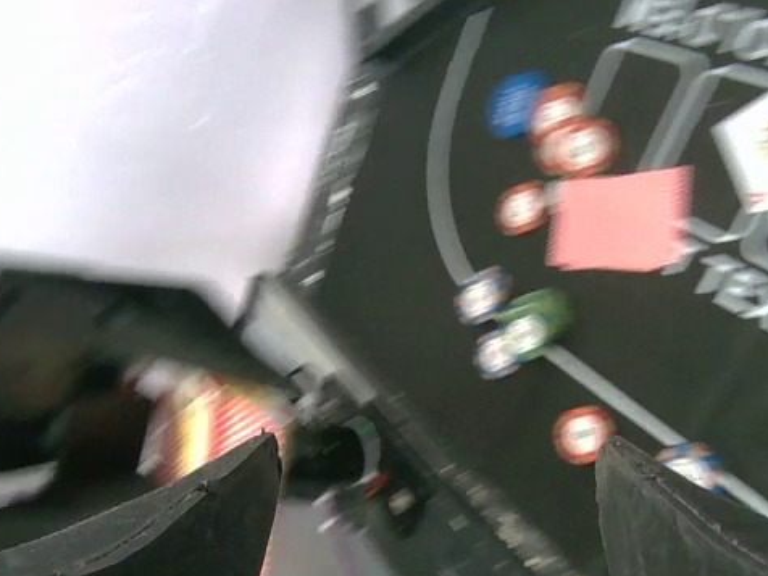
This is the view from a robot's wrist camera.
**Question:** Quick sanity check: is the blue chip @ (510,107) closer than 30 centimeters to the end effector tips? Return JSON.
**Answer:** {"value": false}

